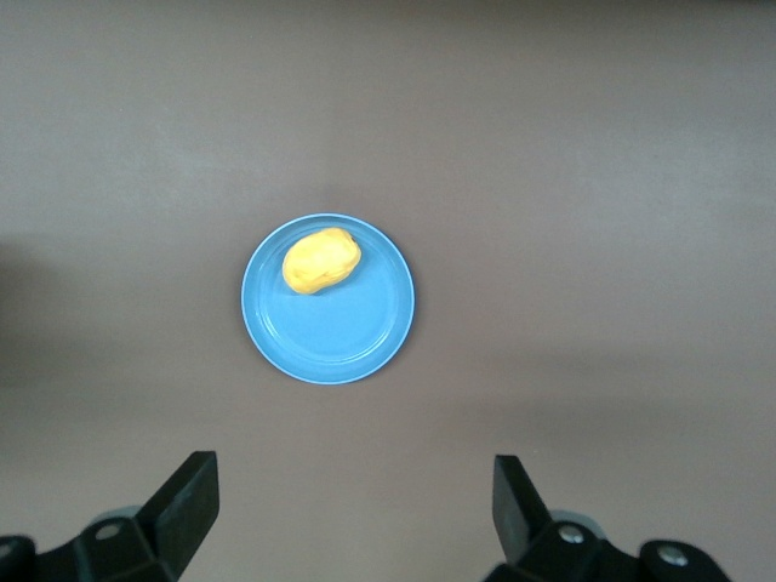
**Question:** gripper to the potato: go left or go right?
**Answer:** left

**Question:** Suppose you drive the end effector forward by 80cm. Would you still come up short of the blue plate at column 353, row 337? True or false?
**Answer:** false

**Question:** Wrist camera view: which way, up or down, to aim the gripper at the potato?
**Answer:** up

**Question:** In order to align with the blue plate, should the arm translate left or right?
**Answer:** left

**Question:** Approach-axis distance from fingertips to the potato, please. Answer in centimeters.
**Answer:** 35.5cm

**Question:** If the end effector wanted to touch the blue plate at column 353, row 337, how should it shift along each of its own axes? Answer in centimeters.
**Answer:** 3.0cm to the left, 4.0cm down and 39.6cm forward

